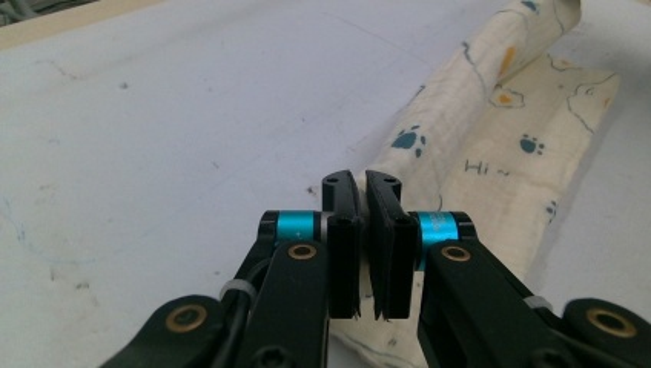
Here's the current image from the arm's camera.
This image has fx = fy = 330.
Depth to the cloth located at (493, 154), please. Tell me briefly. It's 21.4 cm away.
Depth to the surface at (593, 39), please. Tell me briefly. It's 34.3 cm away.
Depth to the surface at (97, 224), please. Tell me briefly. It's 16.4 cm away.
Depth to the surface at (165, 131), please. Tell me briefly. It's 20.7 cm away.
Depth to the surface at (333, 338), please. Tell me briefly. It's 14.0 cm away.
Depth to the surface at (39, 295), please. Tell me briefly. It's 14.1 cm away.
Please report the distance between the lens and the surface at (536, 152). Tell me briefly. About 22.2 cm from the camera.
How far away from the viewer does the surface at (105, 51) sit? Tell me briefly. 25.3 cm or so.
